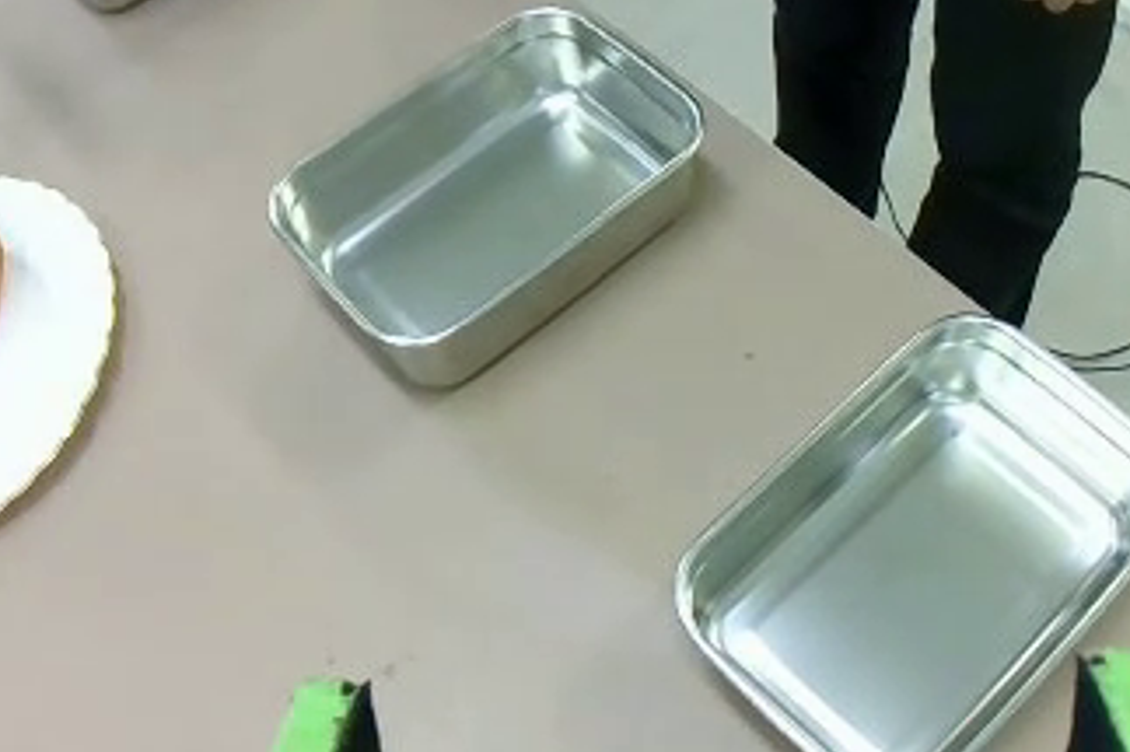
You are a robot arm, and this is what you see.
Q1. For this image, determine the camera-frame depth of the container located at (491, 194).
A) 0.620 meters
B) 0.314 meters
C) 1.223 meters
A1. A)

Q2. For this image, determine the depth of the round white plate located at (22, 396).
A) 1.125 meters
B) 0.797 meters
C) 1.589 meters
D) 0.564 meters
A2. D)

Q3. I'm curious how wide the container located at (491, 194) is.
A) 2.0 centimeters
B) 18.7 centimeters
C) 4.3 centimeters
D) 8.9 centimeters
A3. B)

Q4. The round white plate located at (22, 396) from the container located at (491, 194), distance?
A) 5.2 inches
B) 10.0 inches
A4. B)

